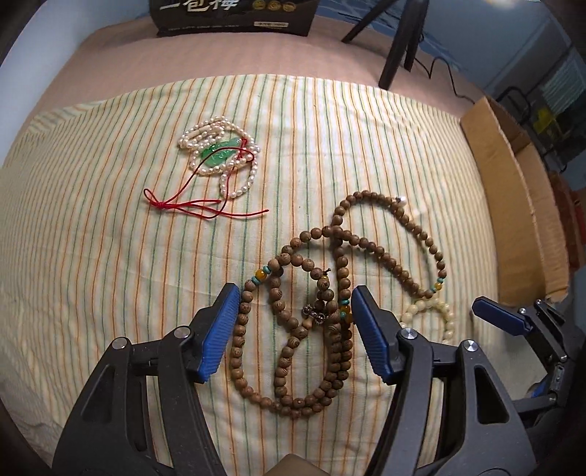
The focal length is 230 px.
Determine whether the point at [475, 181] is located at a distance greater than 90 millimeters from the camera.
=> Yes
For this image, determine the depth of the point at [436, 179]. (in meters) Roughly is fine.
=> 0.18
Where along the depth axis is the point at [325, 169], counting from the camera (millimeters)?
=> 154
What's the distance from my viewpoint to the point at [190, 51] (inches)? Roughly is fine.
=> 7
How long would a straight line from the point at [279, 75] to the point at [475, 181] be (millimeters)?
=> 242
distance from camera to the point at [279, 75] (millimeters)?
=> 180
